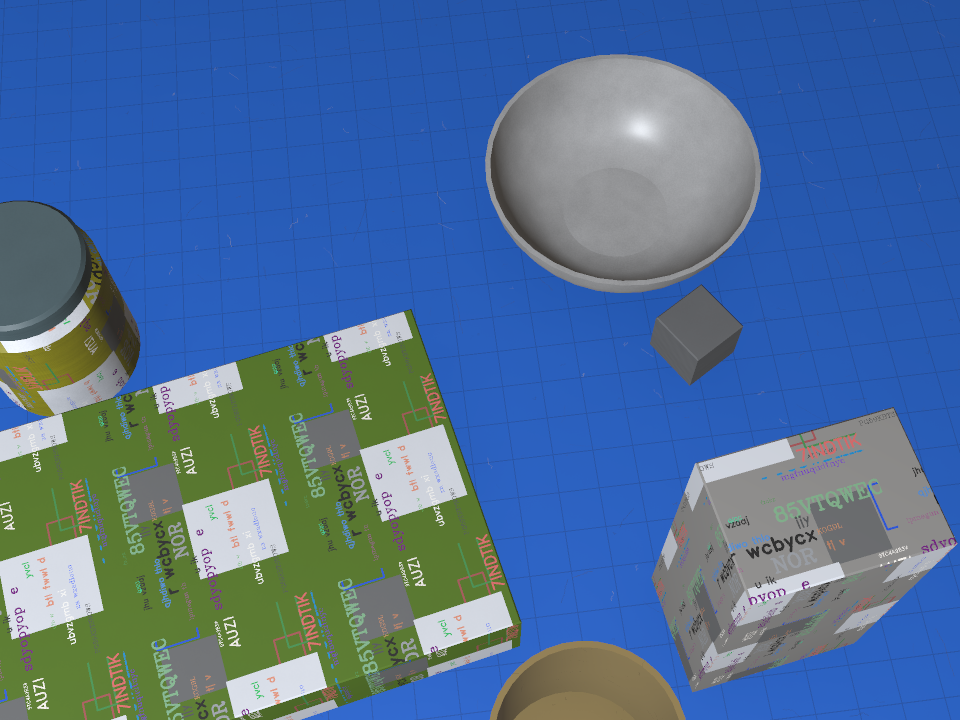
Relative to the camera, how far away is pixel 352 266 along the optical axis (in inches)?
31.67

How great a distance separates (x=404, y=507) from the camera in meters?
0.684

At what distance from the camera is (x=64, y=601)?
66.4cm

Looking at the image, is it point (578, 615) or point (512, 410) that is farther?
point (512, 410)

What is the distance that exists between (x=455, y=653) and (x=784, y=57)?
0.453 meters

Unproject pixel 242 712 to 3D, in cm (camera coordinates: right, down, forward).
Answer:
(-11.5, 17.0, 64.0)

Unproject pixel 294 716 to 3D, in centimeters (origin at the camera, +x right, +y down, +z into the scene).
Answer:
(-9.5, 18.2, 67.7)

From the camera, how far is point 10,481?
0.692 metres

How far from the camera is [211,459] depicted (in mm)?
696

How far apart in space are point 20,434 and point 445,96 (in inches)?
13.48

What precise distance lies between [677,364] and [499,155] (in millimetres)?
163

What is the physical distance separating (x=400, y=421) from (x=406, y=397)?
14mm

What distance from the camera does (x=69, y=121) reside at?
852 mm

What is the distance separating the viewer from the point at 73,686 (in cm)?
64.6

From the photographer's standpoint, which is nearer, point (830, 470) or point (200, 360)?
point (830, 470)

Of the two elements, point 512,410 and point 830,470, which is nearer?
point 830,470

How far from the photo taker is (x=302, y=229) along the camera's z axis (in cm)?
81.6
